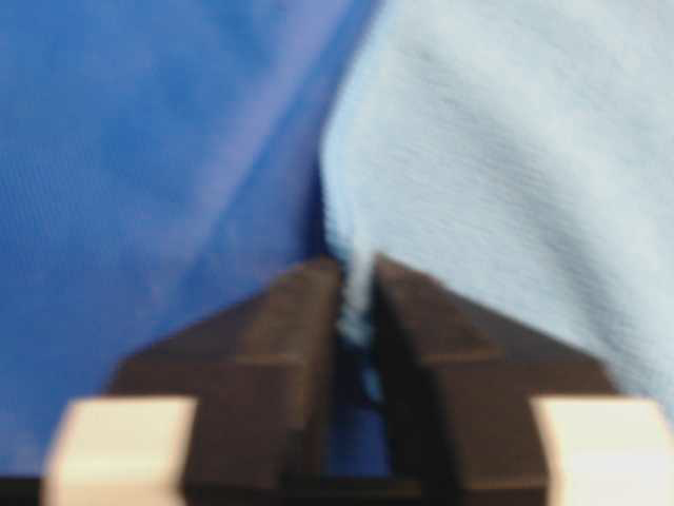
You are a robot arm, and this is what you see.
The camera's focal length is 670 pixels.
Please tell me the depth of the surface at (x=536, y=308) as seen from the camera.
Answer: About 169 mm
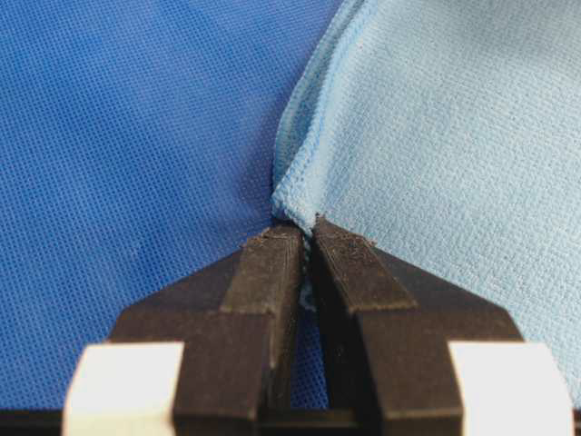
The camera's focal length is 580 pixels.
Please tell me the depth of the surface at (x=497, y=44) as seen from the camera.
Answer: About 170 mm
